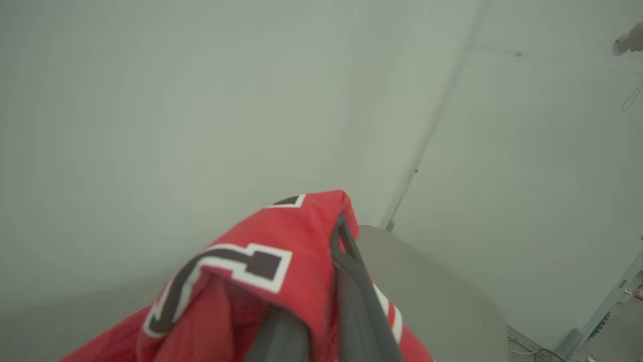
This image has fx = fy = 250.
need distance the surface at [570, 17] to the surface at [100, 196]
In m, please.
1.191 m
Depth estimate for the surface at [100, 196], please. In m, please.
0.347 m
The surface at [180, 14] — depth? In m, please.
0.307 m
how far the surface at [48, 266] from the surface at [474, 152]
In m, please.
1.144 m
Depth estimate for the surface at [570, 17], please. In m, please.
0.647 m
